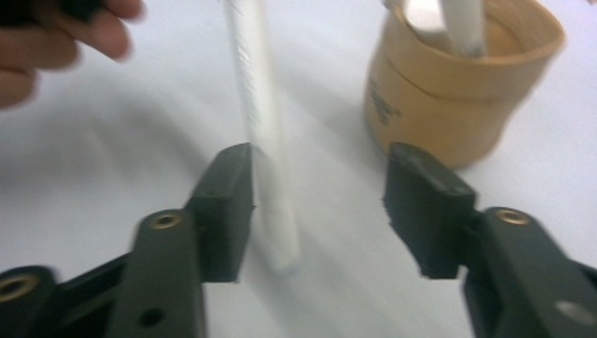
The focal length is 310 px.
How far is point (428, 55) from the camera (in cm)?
12.1
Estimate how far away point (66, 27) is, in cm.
13.4
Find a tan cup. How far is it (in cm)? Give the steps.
Position in the image: (442, 97)
Edges: (375, 55), (529, 92)
Apparent size = sqrt((529 - 375)^2 + (92 - 55)^2) = 158 px
Real size: about 7.0 cm
Depth = focal length * real size / apparent size = 310 * 7.0 / 158 = 13.7 cm
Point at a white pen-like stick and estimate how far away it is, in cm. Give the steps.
Position in the image: (466, 49)
Edges: (447, 29), (484, 27)
Apparent size = sqrt((484 - 447)^2 + (29 - 27)^2) = 37 px
Real size: about 1.3 cm
Depth = focal length * real size / apparent size = 310 * 1.3 / 37 = 10.9 cm
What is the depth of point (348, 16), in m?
0.29
